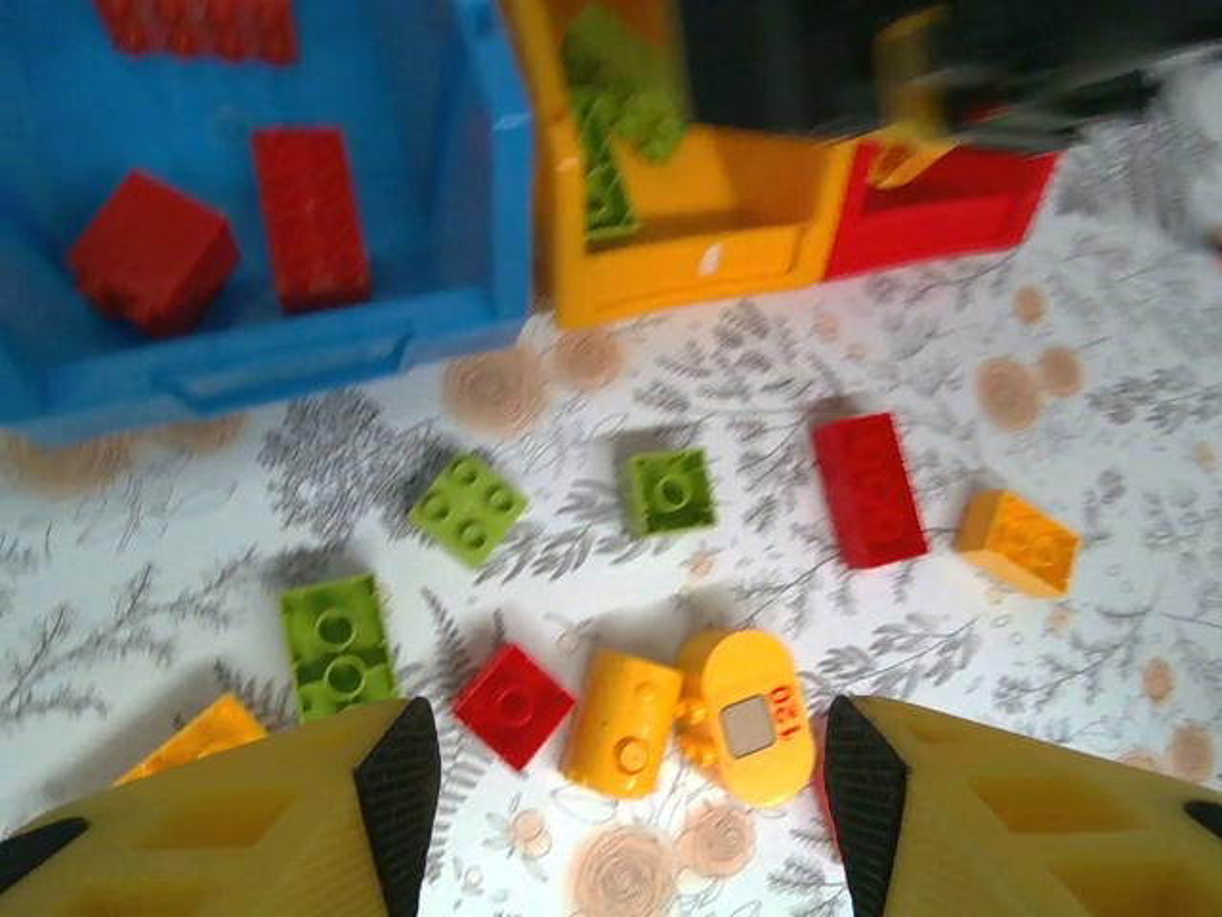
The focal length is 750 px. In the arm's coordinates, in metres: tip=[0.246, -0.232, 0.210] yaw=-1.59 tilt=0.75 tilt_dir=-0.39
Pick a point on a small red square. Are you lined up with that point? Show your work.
Small red square: pixel (512, 703)
Where the gripper would land, going straight down: (457, 674)
Gap right in the picture ≈ 0.017 m
Gap up in the picture ≈ -0.009 m
Picture right, in the arm's axes = (cos(yaw), sin(yaw)) = (cos(-1.59), sin(-1.59)) = (-0.019, -1.000)
Picture up, in the arm's axes = (-sin(yaw), cos(yaw)) = (1.000, -0.019)
Move = gap right · picture right + gap up · picture up = 0.017 · (-0.019, -1.000) + (-0.009) · (1.000, -0.019) = (-0.009, -0.017) m
New position = tip + move = (0.246, -0.232) + (-0.009, -0.017) = (0.237, -0.249) m
Length of the move = √((-0.009)² + (-0.017)²) = 0.019 m
Lined up (within 0.02 m)? 0.019 < 0.02, so yes
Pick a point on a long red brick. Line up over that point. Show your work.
Long red brick: pixel (869, 488)
Where the gripper would land, going straight down: (457, 674)
Gap right in the picture ≈ 0.169 m
Gap up in the picture ≈ 0.074 m
Picture right, in the arm's axes = (cos(yaw), sin(yaw)) = (cos(-1.59), sin(-1.59)) = (-0.019, -1.000)
Picture up, in the arm's axes = (-sin(yaw), cos(yaw)) = (1.000, -0.019)
Move = gap right · picture right + gap up · picture up = 0.169 · (-0.019, -1.000) + 0.074 · (1.000, -0.019) = (0.071, -0.170) m
New position = tip + move = (0.246, -0.232) + (0.071, -0.170) = (0.317, -0.402) m
Length of the move = √(0.071² + (-0.170)²) = 0.184 m
Lined up already (within 0.02 m)? 0.184 ≥ 0.02, so no
